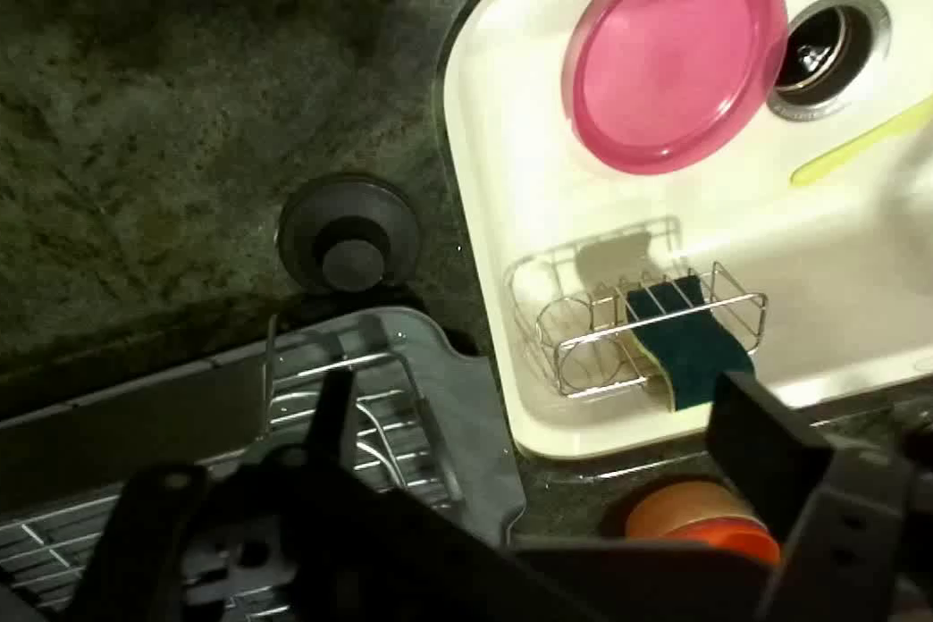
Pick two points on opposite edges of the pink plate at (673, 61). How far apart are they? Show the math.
Real span: about 19.0 cm
Opposite edges: (563, 87), (771, 87)
Span in the image = 771 - 563 = 208 px
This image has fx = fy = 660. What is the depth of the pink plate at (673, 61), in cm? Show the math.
Depth = focal length * real span / span in the image = 660 * 19.0 / 208 = 60.3 cm
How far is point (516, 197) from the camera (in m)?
0.622
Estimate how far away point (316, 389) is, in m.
0.422
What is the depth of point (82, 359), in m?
0.421
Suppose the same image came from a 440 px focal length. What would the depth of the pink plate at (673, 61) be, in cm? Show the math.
Depth = focal length * real span / span in the image = 440 * 19.0 / 208 = 40.2 cm
